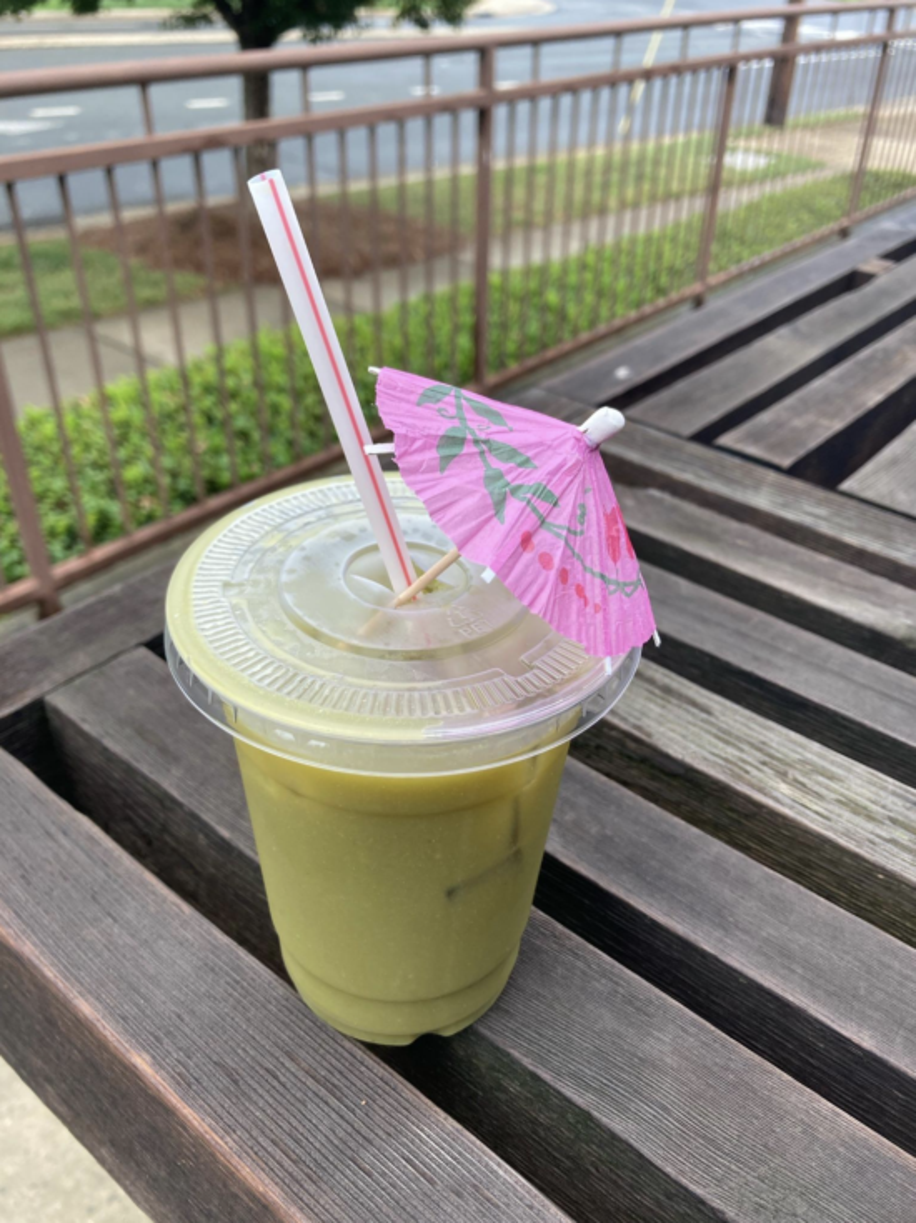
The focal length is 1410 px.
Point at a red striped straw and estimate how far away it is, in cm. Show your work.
Location: (332, 367)
Edges: (262, 174), (405, 587)
Size in the image = √((405 - 262)² + (587 - 174)²) = 437 px
Actual size ≈ 8.9 cm
Distance = focal length · actual size / size in the image = 1410 · 8.9 / 437 = 28.7 cm
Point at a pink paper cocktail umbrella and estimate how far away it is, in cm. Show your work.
Location: (523, 507)
Edges: (390, 370), (650, 637)
Size in the image = √((650 - 390)² + (637 - 370)²) = 373 px
Actual size ≈ 7.1 cm
Distance = focal length · actual size / size in the image = 1410 · 7.1 / 373 = 26.8 cm
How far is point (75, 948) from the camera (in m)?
0.364
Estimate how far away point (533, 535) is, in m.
0.266
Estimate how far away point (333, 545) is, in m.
0.329
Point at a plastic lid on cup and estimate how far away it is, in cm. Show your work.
Location: (362, 653)
Edges: (169, 587), (602, 713)
Size in the image = √((602 - 169)² + (713 - 587)²) = 451 px
Actual size ≈ 9.5 cm
Distance = focal length · actual size / size in the image = 1410 · 9.5 / 451 = 29.7 cm
